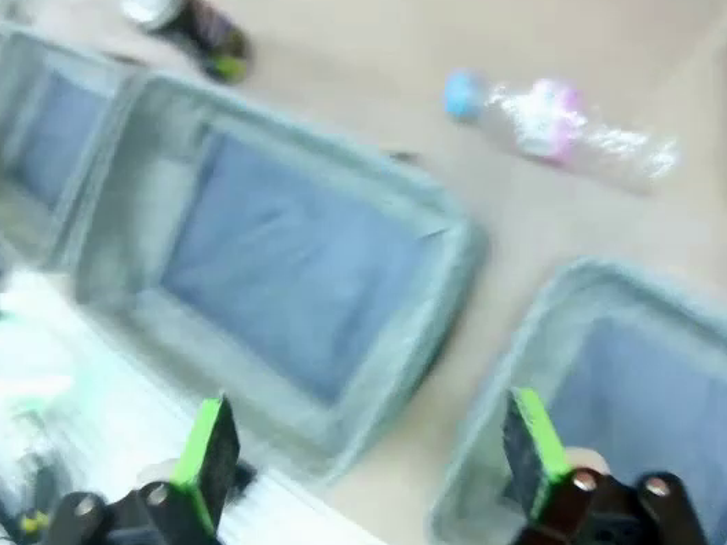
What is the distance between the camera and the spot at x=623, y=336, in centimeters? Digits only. 32.4
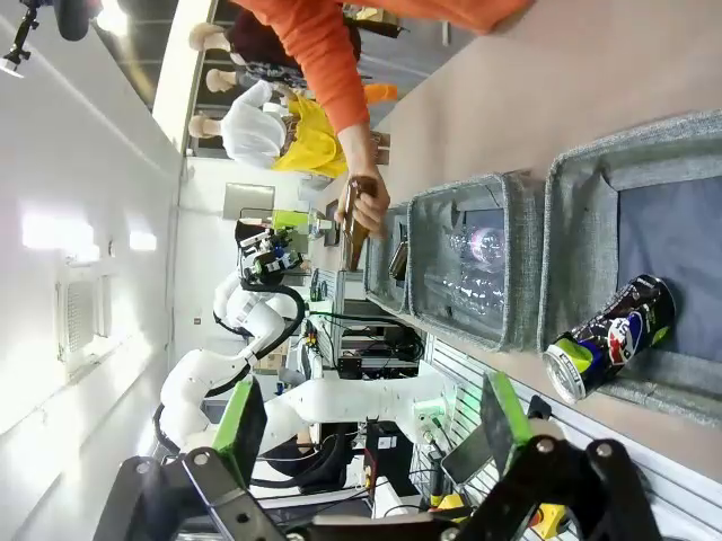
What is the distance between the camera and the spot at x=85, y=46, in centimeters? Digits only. 205.8
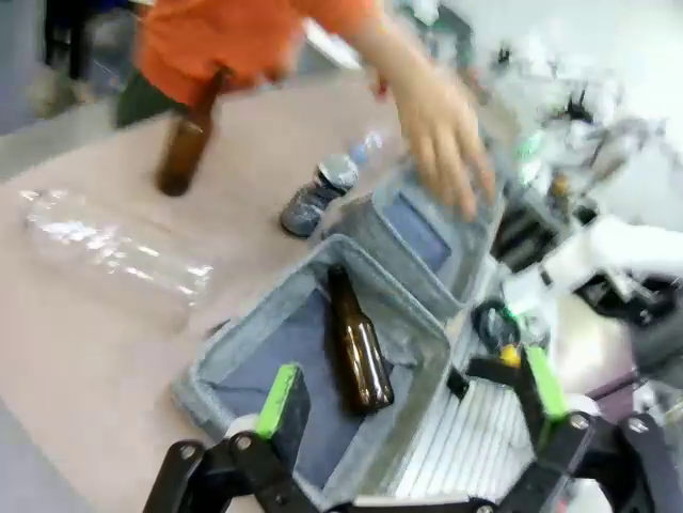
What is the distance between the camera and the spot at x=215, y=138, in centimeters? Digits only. 58.1
